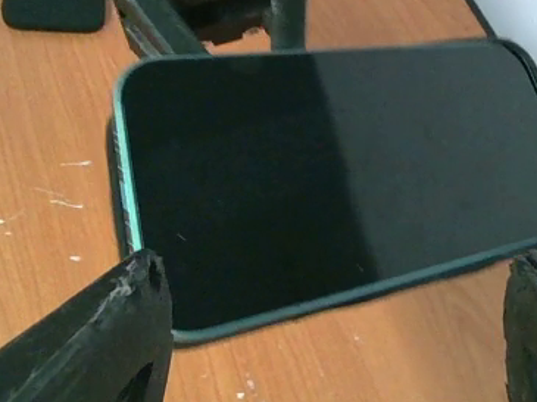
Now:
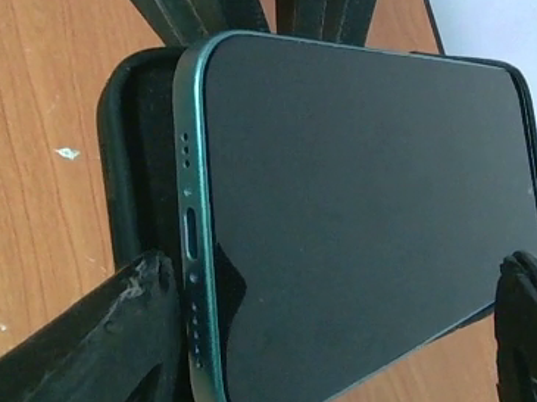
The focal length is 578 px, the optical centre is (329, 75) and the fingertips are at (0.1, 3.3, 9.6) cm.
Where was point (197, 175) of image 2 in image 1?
[123, 172]
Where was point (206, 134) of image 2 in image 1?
[129, 141]
